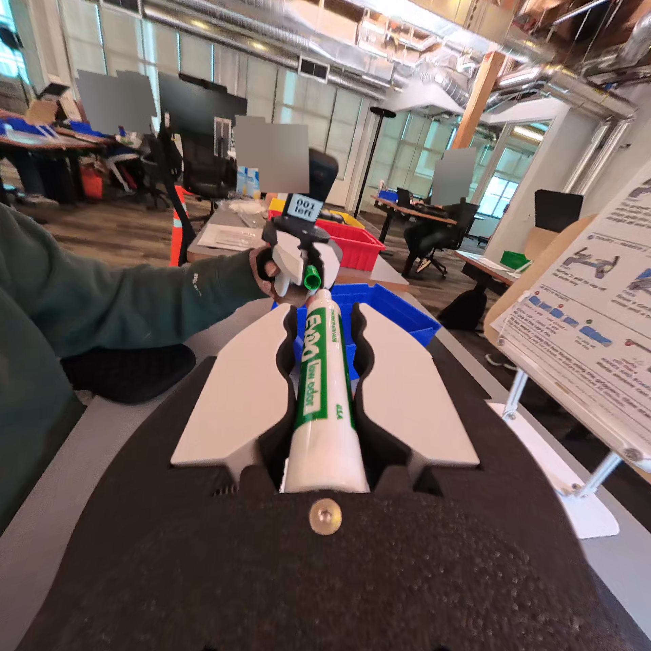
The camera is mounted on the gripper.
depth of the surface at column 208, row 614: 39 mm
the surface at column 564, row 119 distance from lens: 3839 mm
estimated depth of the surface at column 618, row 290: 341 mm
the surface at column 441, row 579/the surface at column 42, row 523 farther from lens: the surface at column 42, row 523
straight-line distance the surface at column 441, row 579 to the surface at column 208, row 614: 35 mm
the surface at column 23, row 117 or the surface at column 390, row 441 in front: the surface at column 390, row 441
